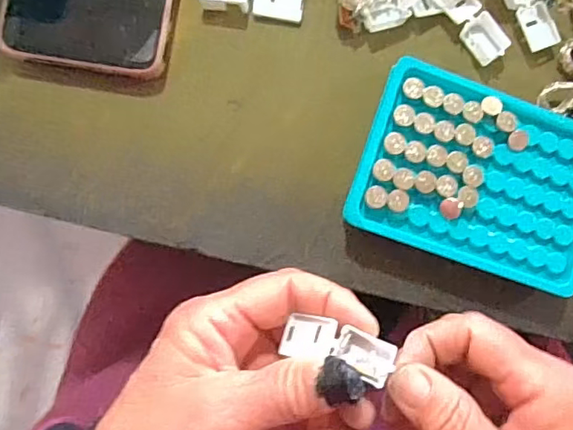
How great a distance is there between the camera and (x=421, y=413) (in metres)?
0.22

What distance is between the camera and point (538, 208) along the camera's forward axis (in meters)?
0.28

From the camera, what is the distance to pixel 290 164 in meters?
0.30

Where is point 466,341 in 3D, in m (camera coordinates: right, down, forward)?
(0.079, 0.056, 0.230)

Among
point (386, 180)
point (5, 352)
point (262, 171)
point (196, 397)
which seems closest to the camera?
point (196, 397)

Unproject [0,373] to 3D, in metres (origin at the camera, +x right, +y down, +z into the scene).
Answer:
(-0.438, 0.251, 0.991)

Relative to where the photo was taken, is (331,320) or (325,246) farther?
(325,246)

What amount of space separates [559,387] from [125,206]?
22.9 cm

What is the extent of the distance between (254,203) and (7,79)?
13.7 centimetres

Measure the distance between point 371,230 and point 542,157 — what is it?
0.344 ft

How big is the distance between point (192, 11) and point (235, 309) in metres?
0.17

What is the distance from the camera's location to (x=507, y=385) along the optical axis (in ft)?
0.72

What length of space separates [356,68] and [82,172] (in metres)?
0.15

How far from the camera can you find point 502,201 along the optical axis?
27.7cm

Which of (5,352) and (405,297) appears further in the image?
(5,352)

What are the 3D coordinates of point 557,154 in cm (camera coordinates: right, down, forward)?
(15.1, -3.4, 27.9)

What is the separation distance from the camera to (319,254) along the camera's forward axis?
30.1 centimetres

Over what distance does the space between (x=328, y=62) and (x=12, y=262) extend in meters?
0.85

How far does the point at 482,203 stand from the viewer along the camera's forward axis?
0.28 m

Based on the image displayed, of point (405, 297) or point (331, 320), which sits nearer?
point (331, 320)

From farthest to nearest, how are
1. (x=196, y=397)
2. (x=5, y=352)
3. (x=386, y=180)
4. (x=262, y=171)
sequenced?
(x=5, y=352), (x=262, y=171), (x=386, y=180), (x=196, y=397)

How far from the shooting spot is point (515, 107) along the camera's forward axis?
0.919 ft

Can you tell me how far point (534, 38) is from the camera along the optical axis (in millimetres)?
297
